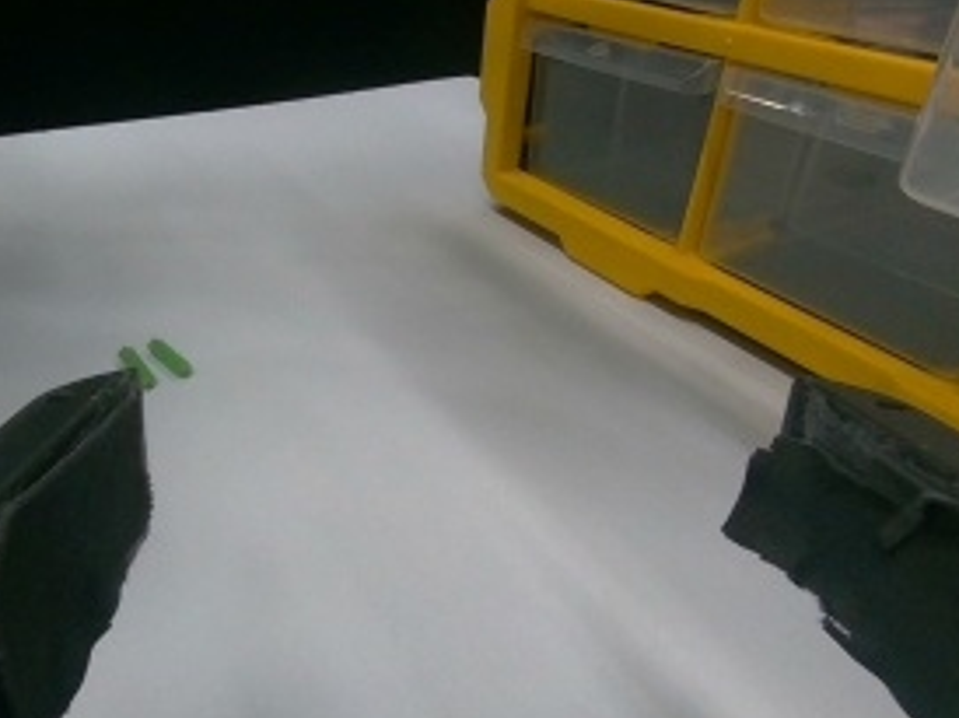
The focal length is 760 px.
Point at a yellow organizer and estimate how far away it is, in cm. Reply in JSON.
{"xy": [698, 134], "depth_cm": 31.5}
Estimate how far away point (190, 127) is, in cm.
55.6
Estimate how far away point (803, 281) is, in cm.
29.5
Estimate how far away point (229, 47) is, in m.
1.008
